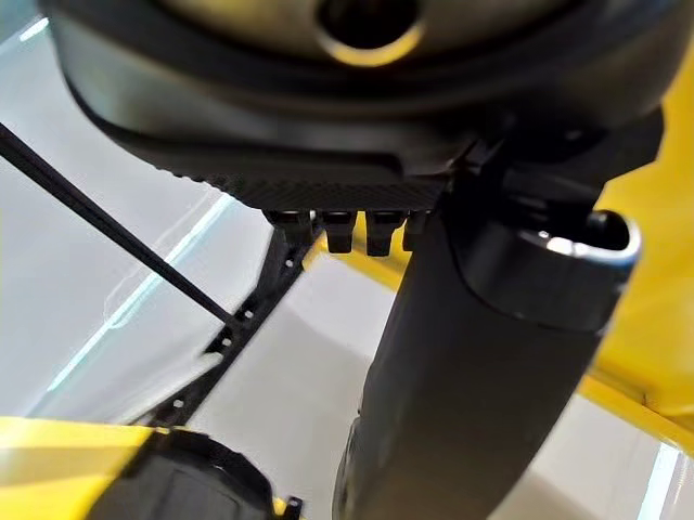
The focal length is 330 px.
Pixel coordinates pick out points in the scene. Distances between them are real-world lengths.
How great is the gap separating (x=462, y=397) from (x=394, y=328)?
19 millimetres

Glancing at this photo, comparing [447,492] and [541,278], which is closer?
[541,278]

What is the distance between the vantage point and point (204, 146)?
0.175 feet

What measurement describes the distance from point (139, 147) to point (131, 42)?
0.77 inches

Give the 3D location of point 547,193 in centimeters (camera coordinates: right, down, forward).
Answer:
(2.9, -1.2, 5.1)

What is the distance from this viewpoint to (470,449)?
6.6 centimetres

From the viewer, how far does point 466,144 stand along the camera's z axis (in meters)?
0.05

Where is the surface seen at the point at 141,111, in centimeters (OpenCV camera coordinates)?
(-3.3, -2.4, 4.9)

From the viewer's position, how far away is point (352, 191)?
69mm

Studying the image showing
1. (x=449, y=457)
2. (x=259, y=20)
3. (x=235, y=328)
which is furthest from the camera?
(x=235, y=328)

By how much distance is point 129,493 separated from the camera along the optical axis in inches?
8.19

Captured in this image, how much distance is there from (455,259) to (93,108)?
0.06 meters

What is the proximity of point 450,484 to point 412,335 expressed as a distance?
0.04m

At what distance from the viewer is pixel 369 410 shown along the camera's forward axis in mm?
81

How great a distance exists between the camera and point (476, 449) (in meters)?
0.07

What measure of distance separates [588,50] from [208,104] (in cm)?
4.8

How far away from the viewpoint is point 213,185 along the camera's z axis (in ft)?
0.23

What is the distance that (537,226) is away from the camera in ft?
0.16

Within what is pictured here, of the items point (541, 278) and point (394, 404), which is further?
point (394, 404)

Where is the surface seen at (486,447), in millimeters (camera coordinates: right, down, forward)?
(25, 35, 65)

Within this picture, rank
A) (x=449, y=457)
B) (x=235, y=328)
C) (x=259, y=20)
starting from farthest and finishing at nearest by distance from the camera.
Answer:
(x=235, y=328)
(x=449, y=457)
(x=259, y=20)

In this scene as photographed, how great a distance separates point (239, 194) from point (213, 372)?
1.776 ft

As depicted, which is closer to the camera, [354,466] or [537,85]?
[537,85]
